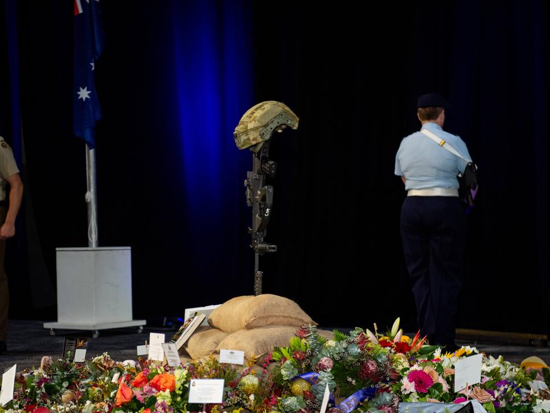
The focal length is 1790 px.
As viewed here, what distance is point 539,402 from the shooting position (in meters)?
4.94

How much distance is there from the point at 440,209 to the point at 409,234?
0.37 metres

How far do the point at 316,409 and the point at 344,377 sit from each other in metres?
0.14

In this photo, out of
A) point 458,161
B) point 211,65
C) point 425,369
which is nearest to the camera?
point 425,369

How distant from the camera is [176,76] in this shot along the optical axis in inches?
524

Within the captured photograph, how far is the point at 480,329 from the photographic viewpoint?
10890 millimetres

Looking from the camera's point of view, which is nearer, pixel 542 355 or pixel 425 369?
pixel 425 369

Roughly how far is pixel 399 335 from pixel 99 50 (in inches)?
278

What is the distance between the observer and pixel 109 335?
11.8 metres

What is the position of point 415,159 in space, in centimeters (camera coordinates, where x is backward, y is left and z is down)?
(-890, -70, -23)

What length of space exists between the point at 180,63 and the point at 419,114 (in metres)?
4.55

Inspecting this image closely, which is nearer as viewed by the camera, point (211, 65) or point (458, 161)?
point (458, 161)

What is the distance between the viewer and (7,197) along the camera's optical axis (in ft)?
44.5

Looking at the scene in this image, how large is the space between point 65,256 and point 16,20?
10.0ft

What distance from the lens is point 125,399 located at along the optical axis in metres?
4.76

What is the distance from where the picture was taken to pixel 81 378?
5.79 metres

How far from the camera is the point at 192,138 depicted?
43.5ft

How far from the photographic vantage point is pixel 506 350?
9.66m

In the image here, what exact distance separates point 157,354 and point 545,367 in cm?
123

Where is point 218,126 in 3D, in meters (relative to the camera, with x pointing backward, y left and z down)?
(-13.09, 0.41, -0.59)

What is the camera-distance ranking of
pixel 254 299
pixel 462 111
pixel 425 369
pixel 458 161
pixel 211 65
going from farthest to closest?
1. pixel 211 65
2. pixel 462 111
3. pixel 458 161
4. pixel 254 299
5. pixel 425 369

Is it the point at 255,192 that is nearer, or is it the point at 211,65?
the point at 255,192

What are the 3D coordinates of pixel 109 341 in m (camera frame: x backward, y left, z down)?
(-11.19, 1.04, 0.85)
